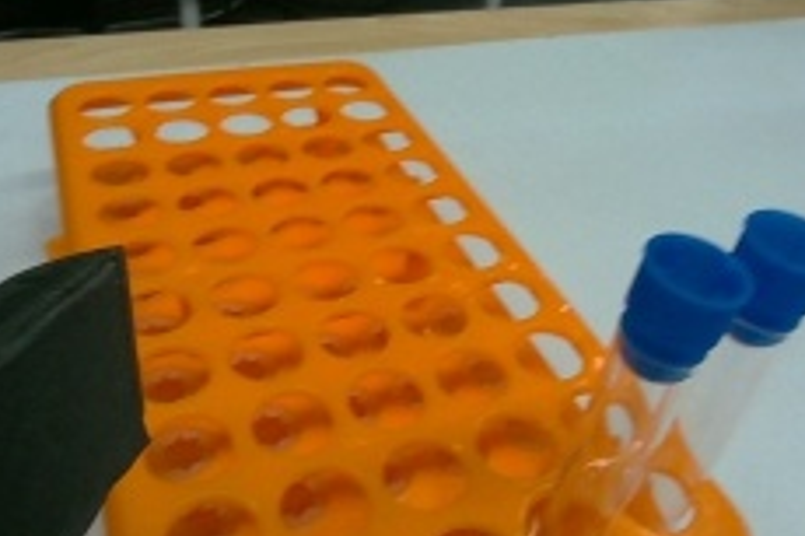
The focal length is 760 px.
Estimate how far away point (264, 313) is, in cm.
19.7
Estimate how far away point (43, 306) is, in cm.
7.0
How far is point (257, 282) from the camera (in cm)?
20.8
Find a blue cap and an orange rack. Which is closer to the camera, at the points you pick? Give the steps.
Blue cap: pixel (691, 282), depth ≈ 11.1 cm
Orange rack: pixel (372, 355), depth ≈ 18.9 cm
Comparison: 11.1 < 18.9
Closer to the camera: blue cap
